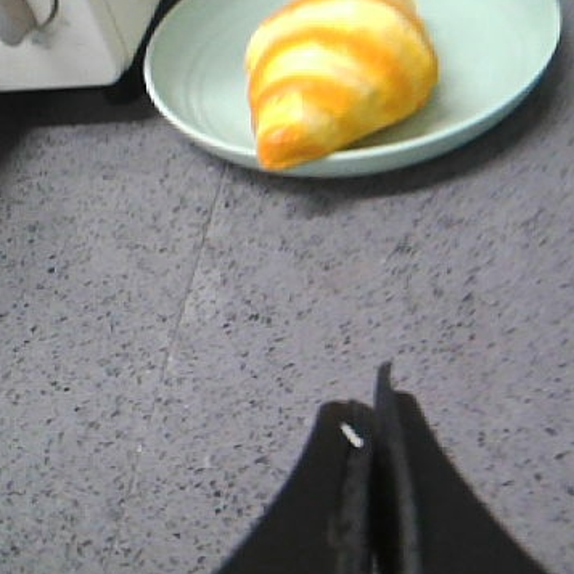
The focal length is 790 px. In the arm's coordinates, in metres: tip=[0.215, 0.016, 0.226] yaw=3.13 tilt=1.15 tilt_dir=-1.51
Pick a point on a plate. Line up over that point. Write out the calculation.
Plate: pixel (486, 5)
Going straight down, the gripper lands: below the image
Offset right in the image ≈ 0.047 m
Offset up in the image ≈ 0.311 m
Image right, in the arm's axes = (cos(yaw), sin(yaw)) = (cos(3.13), sin(3.13)) = (-1.000, 0.012)
Image up, in the arm's axes = (-sin(yaw), cos(yaw)) = (-0.012, -1.000)
Move = offset right * image right + offset up * image up = 0.047 * (-1.000, 0.012) + 0.311 * (-0.012, -1.000) = (-0.051, -0.310) m
Target = tip + move = (0.215, 0.016) + (-0.051, -0.310) = (0.164, -0.294) m
Distance to move = sqrt((-0.051)^2 + (-0.310)^2) = 0.314 m
Already lined up (within 0.02 m)? 0.314 >= 0.02, so no
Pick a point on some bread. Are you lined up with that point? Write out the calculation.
Bread: pixel (340, 61)
Going straight down, the gripper lands: below the image
Offset right in the image ≈ -0.018 m
Offset up in the image ≈ 0.207 m
Image right, in the arm's axes = (cos(yaw), sin(yaw)) = (cos(3.13), sin(3.13)) = (-1.000, 0.012)
Image up, in the arm's axes = (-sin(yaw), cos(yaw)) = (-0.012, -1.000)
Move = offset right * image right + offset up * image up = -0.018 * (-1.000, 0.012) + 0.207 * (-0.012, -1.000) = (0.016, -0.207) m
Target = tip + move = (0.215, 0.016) + (0.016, -0.207) = (0.231, -0.191) m
Distance to move = sqrt(0.016^2 + (-0.207)^2) = 0.208 m
Lined up (within 0.02 m)? 0.208 >= 0.02, so no
